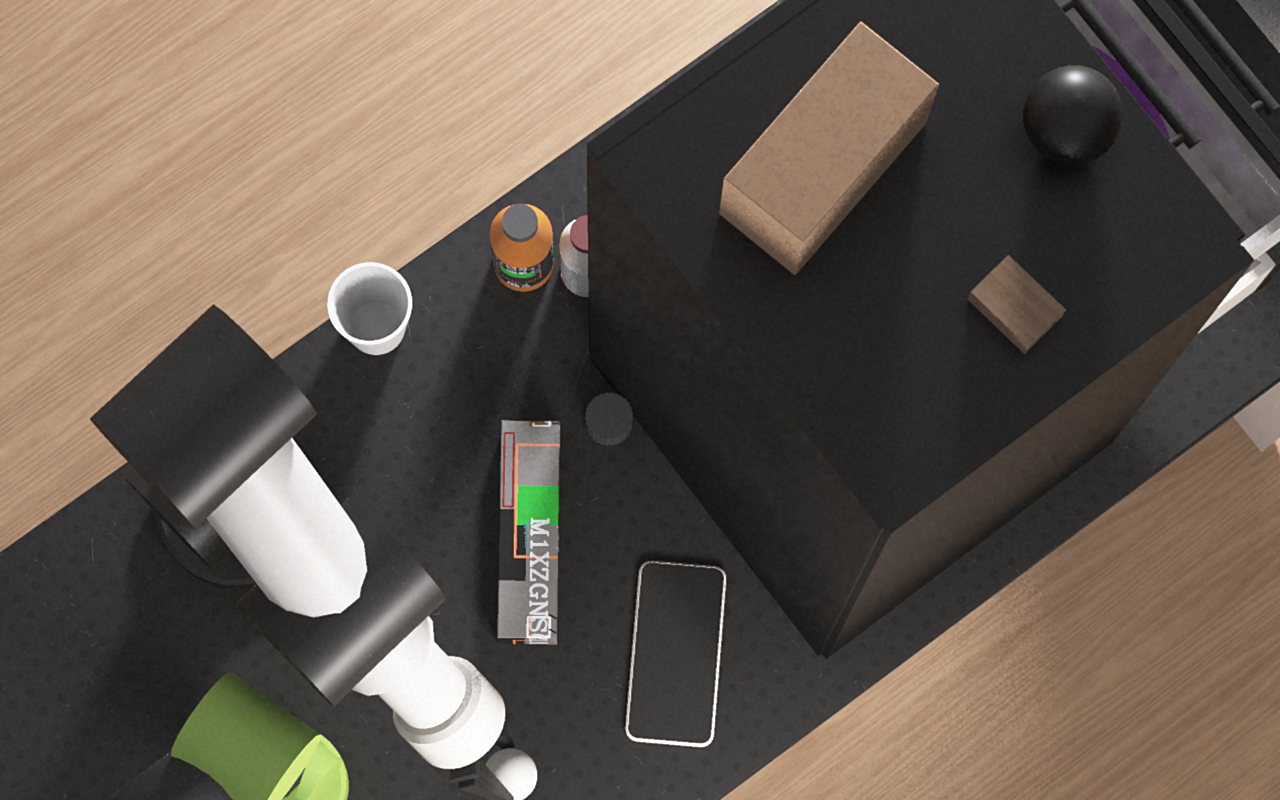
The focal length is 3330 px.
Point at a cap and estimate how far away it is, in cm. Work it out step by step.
Position in the image: (609, 419)
Opposite edges: (609, 393), (609, 444)
Span in pixels = 444 - 393 = 51 px
Actual span ~ 4.4 cm
Depth = focal length * actual span / span in pixels = 3330 * 4.4 / 51 = 287.3 cm
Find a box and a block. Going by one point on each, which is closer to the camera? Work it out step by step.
Box: at (528, 532), depth ~ 281.7 cm
Block: at (1016, 304), depth ~ 222.2 cm
Compare the depths: 222.2 < 281.7
Closer: block
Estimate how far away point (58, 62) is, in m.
3.83
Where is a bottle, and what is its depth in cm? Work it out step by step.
Position in the image: (522, 247)
Opposite edges: (491, 249), (552, 245)
Span in pixels = sqrt((552 - 491)**2 + (249 - 245)**2) = 61 px
Actual span ~ 5.1 cm
Depth = focal length * actual span / span in pixels = 3330 * 5.1 / 61 = 278.4 cm
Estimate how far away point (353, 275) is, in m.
2.82
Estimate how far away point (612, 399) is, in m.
2.85
